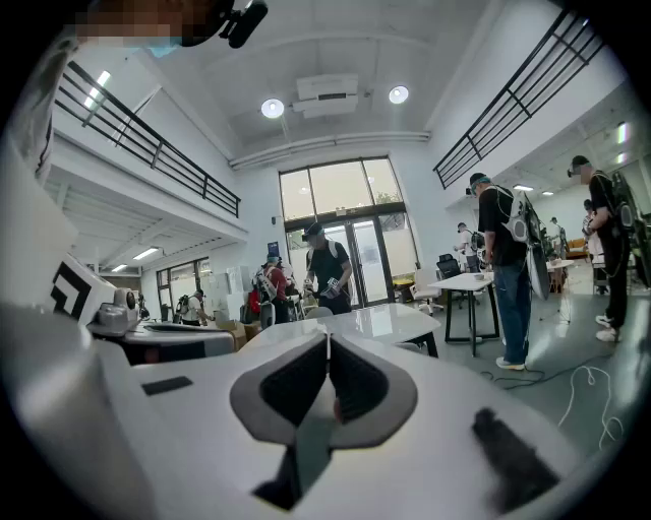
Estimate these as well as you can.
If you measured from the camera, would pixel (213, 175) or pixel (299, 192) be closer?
pixel (213, 175)

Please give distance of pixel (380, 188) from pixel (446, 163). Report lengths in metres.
2.07 meters

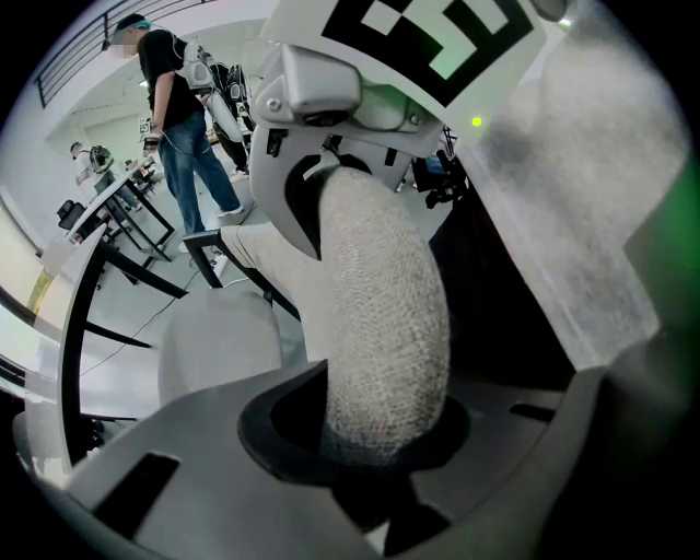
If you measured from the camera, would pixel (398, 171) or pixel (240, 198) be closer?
pixel (398, 171)

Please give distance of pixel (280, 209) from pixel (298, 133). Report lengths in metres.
0.05 meters

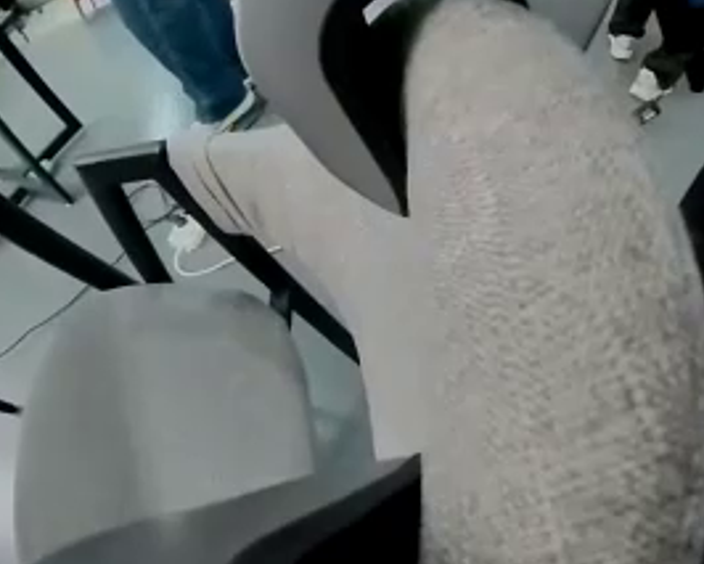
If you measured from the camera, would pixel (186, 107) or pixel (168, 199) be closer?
pixel (168, 199)

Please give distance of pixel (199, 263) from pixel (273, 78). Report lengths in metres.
1.08 meters

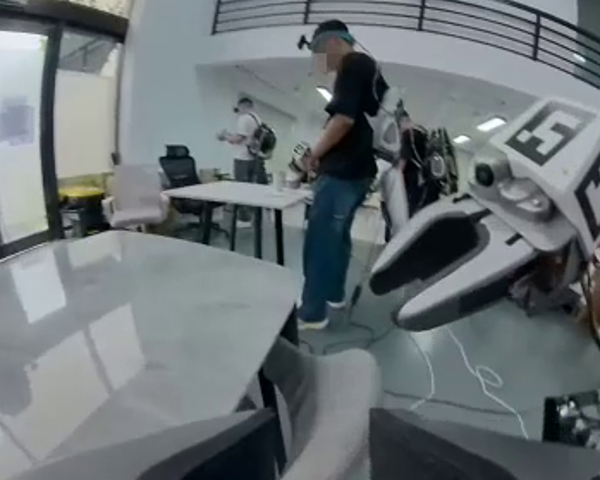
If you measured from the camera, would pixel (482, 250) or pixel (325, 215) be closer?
pixel (482, 250)

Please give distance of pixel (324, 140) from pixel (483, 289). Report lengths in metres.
1.15 meters

